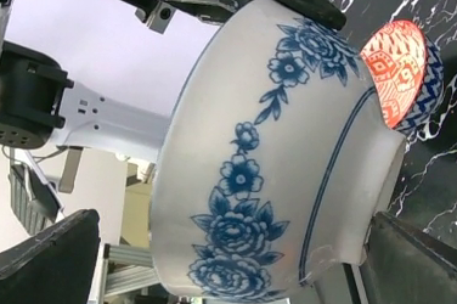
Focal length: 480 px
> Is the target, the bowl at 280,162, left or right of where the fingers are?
right
